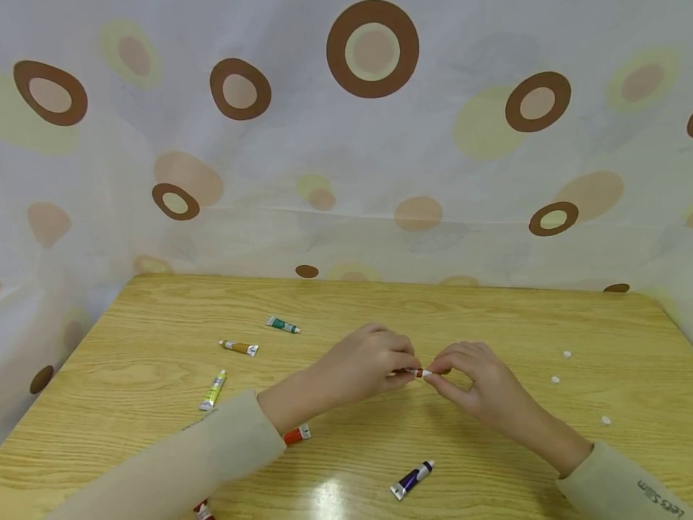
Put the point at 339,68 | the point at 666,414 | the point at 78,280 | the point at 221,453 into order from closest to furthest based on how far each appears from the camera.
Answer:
1. the point at 221,453
2. the point at 339,68
3. the point at 666,414
4. the point at 78,280

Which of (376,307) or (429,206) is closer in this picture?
(429,206)

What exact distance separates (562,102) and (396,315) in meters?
0.410

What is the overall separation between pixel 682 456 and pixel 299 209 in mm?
627

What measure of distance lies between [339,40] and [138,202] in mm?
393

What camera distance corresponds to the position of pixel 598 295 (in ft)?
2.150

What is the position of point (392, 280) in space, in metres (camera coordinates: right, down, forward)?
(0.088, 0.044, 0.680)

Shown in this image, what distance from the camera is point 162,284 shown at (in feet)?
2.241

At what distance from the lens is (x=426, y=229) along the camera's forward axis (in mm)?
572

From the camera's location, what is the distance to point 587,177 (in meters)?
0.497

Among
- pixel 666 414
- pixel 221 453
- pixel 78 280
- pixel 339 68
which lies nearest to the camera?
pixel 221 453

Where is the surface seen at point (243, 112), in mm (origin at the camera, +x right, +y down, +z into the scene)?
(-126, -201, 444)

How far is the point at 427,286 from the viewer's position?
67.3 cm

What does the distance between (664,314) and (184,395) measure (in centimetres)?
80.5

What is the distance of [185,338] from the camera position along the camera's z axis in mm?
586

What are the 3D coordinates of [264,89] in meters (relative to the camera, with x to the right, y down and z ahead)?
(-0.096, -0.222, 0.425)

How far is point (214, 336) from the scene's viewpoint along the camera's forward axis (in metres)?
0.588

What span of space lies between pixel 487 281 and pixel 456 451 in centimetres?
33.4

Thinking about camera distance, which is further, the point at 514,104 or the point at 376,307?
the point at 376,307

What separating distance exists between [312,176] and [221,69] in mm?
176

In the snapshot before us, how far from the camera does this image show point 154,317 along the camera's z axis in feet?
2.045

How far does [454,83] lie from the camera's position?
1.346 ft

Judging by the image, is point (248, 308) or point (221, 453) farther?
point (248, 308)
